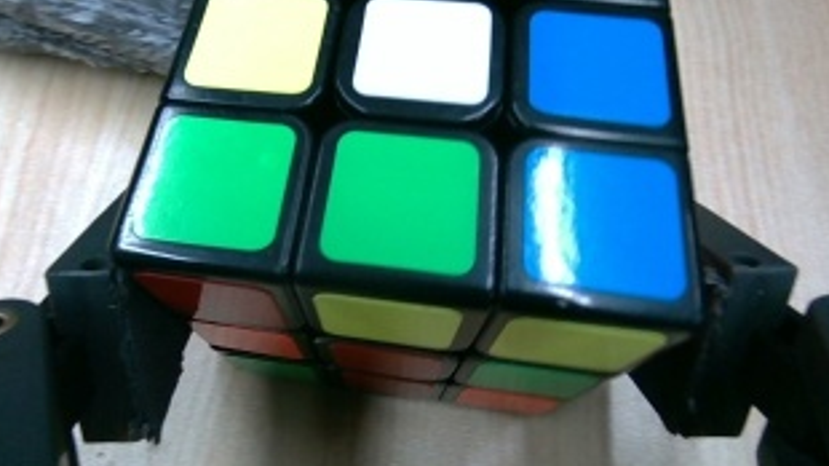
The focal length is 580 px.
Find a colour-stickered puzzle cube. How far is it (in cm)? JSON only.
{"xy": [405, 223], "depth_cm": 5.5}
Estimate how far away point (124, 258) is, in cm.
5.7
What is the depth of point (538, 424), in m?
0.10
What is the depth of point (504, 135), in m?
0.06
